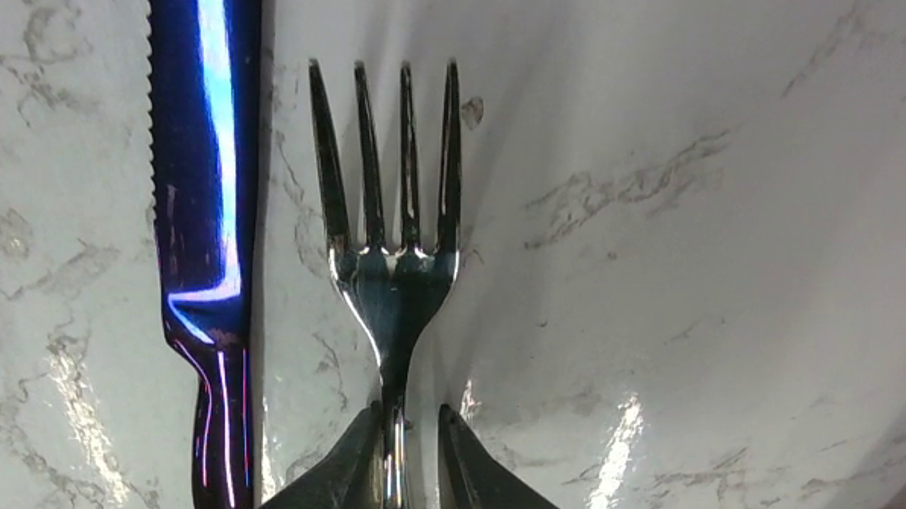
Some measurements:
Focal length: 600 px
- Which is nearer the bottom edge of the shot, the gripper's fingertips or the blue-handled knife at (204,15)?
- the gripper's fingertips
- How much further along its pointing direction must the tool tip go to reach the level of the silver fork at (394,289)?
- 0.6 cm
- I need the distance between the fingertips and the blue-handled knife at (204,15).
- 9.7 cm
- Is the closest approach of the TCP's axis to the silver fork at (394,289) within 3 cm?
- nope
